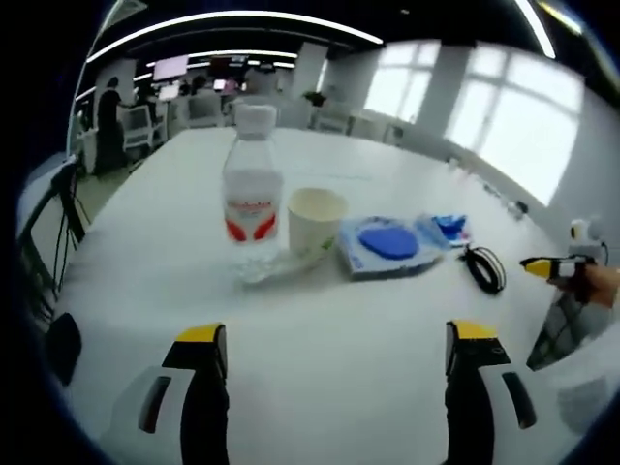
In camera coordinates, point x=348, y=308 has a depth of 8.8 inches.
From point x=255, y=244 to point x=265, y=285 it is 2.4 inches.
Measured point to point, point x=348, y=308 and point x=342, y=386 are 3.5 inches apart.
Point x=362, y=284 has a depth from the camera of 10.1 inches.
